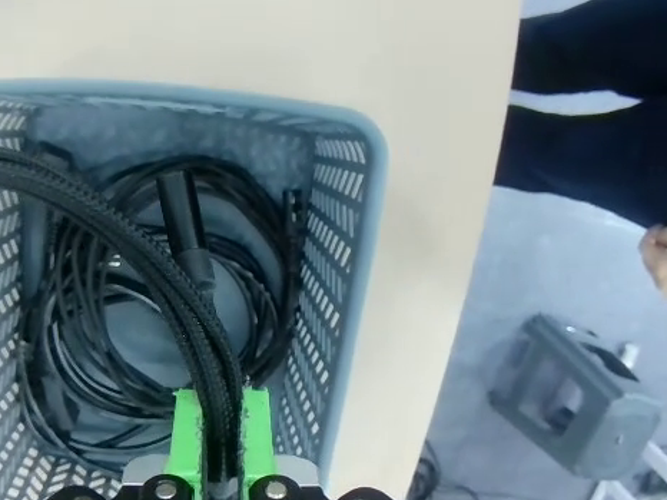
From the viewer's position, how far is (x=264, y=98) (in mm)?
219

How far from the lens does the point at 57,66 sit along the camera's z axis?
304mm

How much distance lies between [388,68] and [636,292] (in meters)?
1.516

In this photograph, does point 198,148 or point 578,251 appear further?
point 578,251

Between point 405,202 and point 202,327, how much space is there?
26.5 cm

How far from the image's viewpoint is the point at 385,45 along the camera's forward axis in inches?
13.59

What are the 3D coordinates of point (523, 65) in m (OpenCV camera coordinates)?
(0.398, -0.386, 0.998)

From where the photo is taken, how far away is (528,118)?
36.03 inches

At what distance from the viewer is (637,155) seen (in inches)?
23.00

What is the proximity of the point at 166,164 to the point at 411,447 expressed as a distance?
0.313m

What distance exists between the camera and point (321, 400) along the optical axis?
28.4 cm

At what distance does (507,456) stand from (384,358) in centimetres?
141.0

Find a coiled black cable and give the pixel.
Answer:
[78, 323]

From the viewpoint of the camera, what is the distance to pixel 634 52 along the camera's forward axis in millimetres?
613

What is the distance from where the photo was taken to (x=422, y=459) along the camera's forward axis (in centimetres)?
149.6

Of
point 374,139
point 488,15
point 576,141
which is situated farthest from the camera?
point 576,141

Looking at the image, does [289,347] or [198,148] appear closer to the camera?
[198,148]

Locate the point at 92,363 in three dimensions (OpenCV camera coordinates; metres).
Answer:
(-0.157, 0.073, 0.310)
